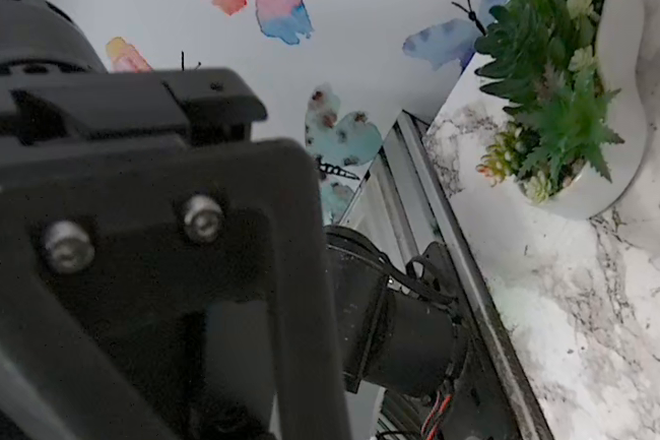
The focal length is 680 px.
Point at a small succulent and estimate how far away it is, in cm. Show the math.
Location: (539, 44)
Edges: (484, 64), (596, 61)
Size in the image = √((596 − 484)² + (64 − 61)²) = 112 px
Physical size ≈ 6.4 cm
Depth = focal length × physical size ÷ size in the image = 680 × 6.4 ÷ 112 = 38.9 cm
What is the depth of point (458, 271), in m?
0.52
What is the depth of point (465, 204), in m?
0.55
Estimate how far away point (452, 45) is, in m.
0.68
